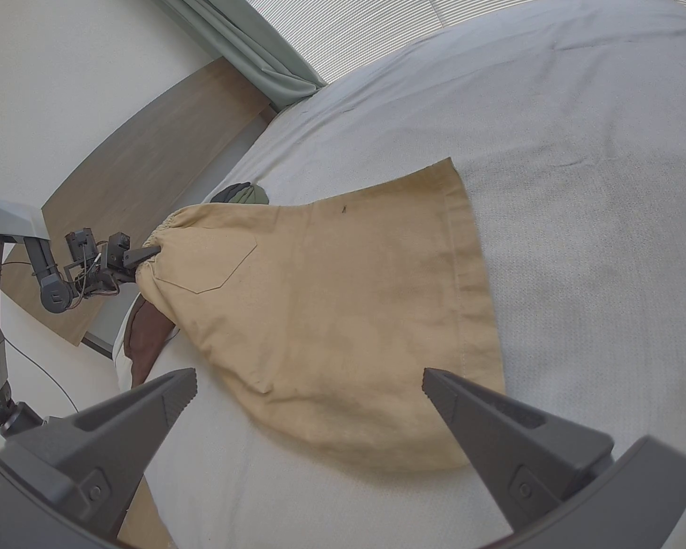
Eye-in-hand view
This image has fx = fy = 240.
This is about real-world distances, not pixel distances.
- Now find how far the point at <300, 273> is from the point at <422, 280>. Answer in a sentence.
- The point at <422, 280> and the point at <300, 273> are 13.3 cm apart.
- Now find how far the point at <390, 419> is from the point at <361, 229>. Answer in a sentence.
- The point at <361, 229> and the point at <390, 419> are 17.9 cm apart.
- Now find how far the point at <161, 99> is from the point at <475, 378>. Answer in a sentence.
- The point at <475, 378> and the point at <161, 99> are 131.8 cm apart.
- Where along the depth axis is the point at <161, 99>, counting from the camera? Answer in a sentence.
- Seen from the camera, the point at <161, 99> lies at a depth of 71.8 cm.
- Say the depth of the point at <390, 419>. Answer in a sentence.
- The distance from the camera to the point at <390, 419> is 13.5 cm.
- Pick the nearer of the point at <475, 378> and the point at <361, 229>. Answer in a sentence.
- Of the point at <475, 378> and the point at <361, 229>, the one in front from the camera's view is the point at <475, 378>.
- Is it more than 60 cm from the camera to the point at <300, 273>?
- No
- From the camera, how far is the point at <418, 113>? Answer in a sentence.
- The point at <418, 113> has a depth from the camera of 34.1 cm.
